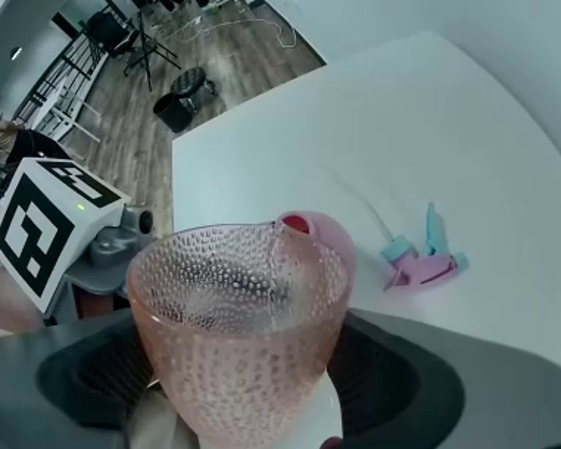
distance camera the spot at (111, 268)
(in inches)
3.8 in
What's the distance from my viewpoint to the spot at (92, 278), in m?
0.085 m
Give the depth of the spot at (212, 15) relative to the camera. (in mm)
2359 mm
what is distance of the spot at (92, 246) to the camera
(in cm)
9.1 cm
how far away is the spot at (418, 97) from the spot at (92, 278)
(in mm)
431 mm
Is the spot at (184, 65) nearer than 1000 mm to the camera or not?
no
